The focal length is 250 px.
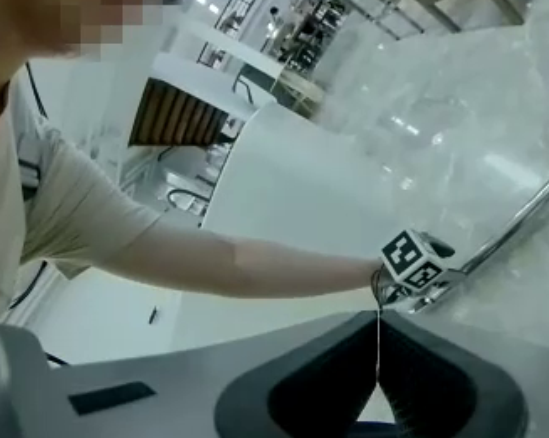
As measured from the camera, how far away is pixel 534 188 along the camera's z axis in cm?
32.3

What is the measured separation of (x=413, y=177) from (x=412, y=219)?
0.16 m

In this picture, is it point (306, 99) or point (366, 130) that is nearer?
point (366, 130)

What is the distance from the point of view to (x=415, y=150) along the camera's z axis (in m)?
0.81

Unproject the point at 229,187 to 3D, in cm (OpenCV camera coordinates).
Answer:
(-13.7, -9.3, 79.9)

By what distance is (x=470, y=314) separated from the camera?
0.41 metres

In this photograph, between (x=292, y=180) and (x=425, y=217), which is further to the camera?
(x=292, y=180)

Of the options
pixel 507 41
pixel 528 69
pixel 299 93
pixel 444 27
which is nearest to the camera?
pixel 528 69

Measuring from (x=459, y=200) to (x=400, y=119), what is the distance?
62.7cm

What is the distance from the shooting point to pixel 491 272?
38.8 cm

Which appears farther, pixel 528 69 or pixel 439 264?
pixel 528 69

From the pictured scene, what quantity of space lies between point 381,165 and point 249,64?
3.37 m

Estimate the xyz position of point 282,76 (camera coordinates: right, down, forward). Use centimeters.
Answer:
(0.9, -194.2, 328.6)

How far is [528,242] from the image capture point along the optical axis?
319 millimetres

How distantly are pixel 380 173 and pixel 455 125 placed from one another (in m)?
0.41

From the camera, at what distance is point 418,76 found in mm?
968

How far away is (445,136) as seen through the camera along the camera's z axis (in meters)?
0.65

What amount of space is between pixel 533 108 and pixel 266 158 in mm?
748

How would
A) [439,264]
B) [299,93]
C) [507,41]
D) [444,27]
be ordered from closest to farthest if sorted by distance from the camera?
[439,264]
[507,41]
[444,27]
[299,93]

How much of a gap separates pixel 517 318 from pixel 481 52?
88.4 cm

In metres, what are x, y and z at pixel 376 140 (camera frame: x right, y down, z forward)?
(0.497, -0.401, 1.171)

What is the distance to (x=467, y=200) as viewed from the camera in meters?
0.50

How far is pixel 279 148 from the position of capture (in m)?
0.78
